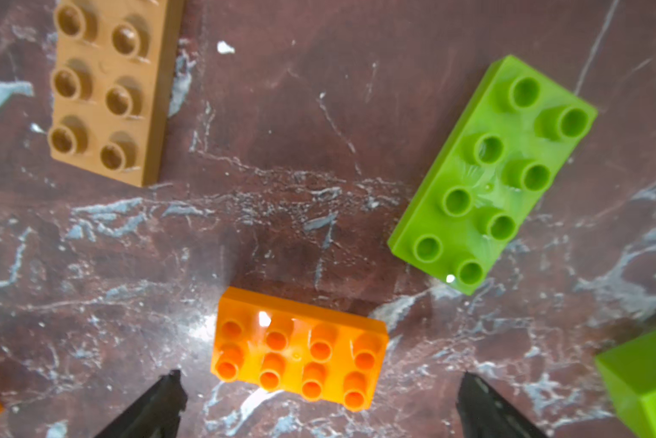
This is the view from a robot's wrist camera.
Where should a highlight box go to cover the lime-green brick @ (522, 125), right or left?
right

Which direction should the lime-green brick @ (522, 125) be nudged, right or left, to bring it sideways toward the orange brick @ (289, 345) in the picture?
left

